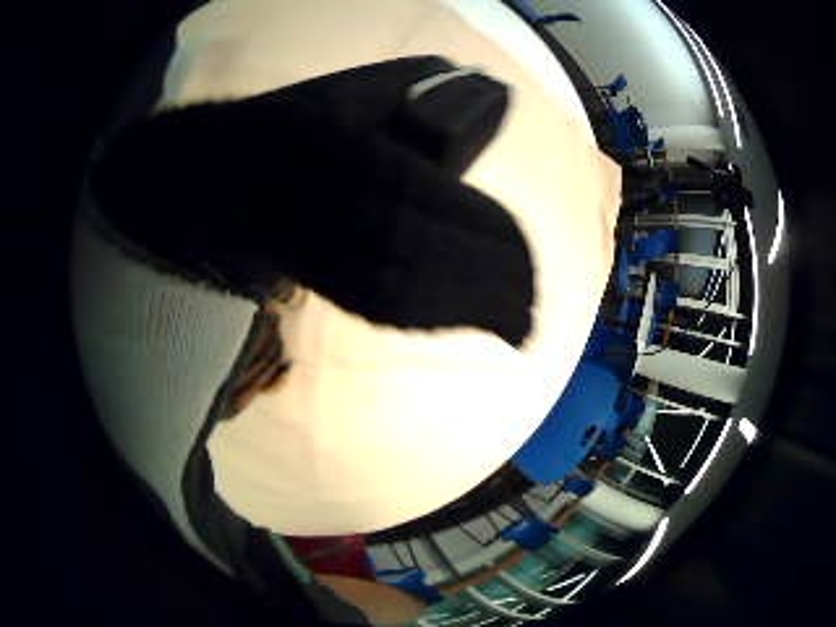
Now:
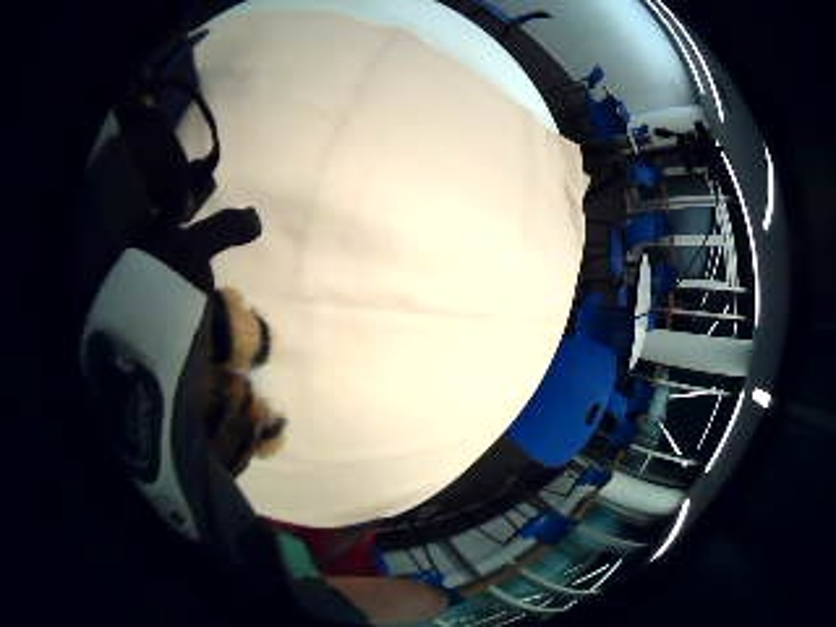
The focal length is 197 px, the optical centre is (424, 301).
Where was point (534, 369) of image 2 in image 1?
[545, 404]
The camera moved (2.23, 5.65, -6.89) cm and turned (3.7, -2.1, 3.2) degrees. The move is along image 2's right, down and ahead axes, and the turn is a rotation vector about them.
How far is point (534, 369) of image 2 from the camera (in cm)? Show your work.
Match in image 1: (545, 404)
Lens distortion: too large to triangulate
Depth ≈ 33.4 cm
